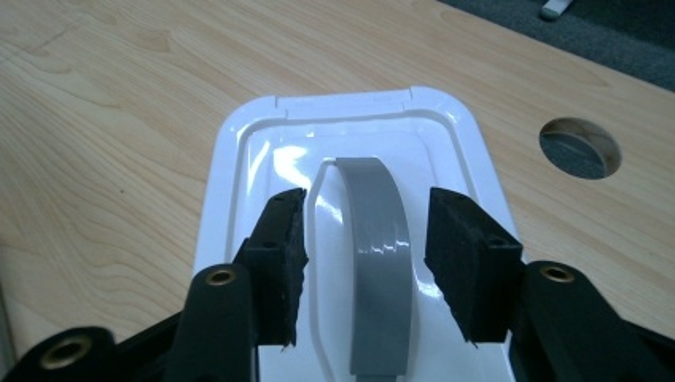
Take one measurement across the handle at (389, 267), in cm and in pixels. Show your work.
True size ≈ 2.3 cm
Endpoints: (353, 270), (410, 266)
Size in the image = √((410 − 353)² + (270 − 266)²) = 57 px
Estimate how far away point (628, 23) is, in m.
1.273
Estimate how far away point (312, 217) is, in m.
0.193
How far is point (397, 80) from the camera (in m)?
0.256
